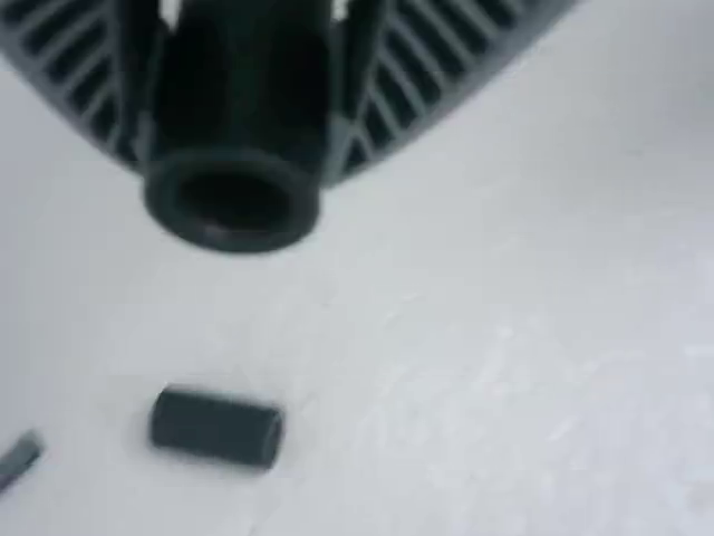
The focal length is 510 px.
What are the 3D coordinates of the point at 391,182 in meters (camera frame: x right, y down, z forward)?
(0.024, -0.046, 0.298)

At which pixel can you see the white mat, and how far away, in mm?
(536, 334), 311 mm

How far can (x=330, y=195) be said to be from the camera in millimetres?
295

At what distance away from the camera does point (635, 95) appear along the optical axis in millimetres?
315

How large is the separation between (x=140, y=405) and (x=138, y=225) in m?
0.10

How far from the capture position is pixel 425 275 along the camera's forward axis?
0.997ft

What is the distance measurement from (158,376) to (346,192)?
148 mm

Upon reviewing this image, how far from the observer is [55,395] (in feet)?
0.91

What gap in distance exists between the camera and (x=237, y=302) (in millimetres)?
289

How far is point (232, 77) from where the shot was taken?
0.08 metres

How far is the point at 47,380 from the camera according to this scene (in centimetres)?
27.7

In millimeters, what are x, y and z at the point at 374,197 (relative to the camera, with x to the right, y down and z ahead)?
(14, -37, 297)

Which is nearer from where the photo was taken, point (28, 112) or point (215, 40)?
point (215, 40)

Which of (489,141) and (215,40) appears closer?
(215,40)

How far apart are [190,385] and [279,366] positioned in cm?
5.1

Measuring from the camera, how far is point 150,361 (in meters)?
0.28

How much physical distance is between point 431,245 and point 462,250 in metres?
0.02
